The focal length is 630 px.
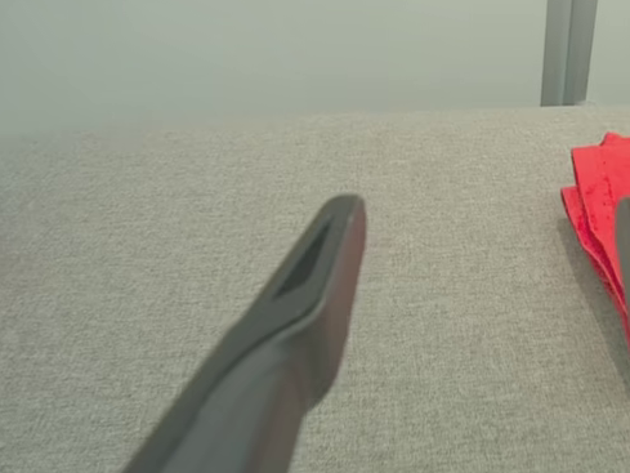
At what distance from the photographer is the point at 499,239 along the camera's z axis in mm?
327

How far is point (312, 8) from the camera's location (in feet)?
2.51

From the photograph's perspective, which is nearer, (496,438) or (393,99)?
(496,438)

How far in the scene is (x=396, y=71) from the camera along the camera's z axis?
0.79 metres

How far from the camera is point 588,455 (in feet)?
0.73

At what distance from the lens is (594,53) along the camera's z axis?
758 millimetres

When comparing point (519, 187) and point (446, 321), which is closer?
point (446, 321)

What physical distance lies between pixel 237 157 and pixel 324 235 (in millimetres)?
356

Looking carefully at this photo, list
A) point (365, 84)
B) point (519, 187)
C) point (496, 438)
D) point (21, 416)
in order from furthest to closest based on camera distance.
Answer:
1. point (365, 84)
2. point (519, 187)
3. point (21, 416)
4. point (496, 438)

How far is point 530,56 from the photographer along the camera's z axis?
76.1 cm

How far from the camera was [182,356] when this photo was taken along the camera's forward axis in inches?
11.60

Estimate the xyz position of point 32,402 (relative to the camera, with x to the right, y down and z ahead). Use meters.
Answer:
(-0.109, 0.065, 0.288)

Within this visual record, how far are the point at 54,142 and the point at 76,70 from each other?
0.37 m

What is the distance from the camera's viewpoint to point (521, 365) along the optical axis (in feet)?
0.85

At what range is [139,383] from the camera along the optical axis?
286mm

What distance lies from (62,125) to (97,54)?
0.362 ft

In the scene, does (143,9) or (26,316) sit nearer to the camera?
(26,316)

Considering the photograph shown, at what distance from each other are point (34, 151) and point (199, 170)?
144 mm

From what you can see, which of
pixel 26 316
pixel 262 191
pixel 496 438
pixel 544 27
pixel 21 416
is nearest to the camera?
pixel 496 438

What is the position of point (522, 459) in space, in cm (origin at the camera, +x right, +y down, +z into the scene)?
(7.6, 8.2, 22.7)

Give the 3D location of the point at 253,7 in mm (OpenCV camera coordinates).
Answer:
(-72, -276, 772)

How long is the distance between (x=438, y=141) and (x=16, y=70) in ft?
2.04

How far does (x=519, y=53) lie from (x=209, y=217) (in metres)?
0.54
